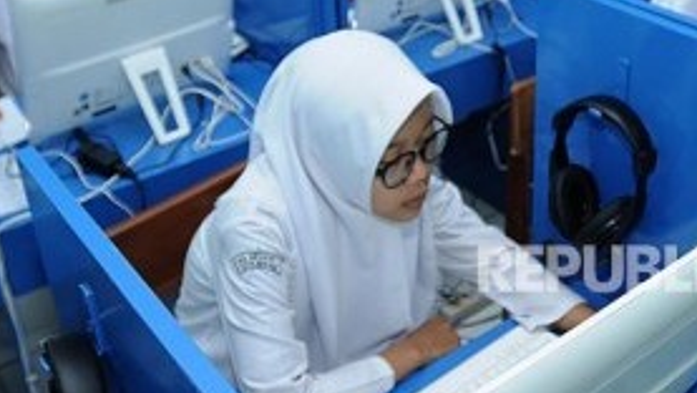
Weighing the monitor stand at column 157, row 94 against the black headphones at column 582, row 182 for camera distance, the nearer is the black headphones.
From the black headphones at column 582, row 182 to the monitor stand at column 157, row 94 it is 3 feet.
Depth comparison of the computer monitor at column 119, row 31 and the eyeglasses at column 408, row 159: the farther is the computer monitor.
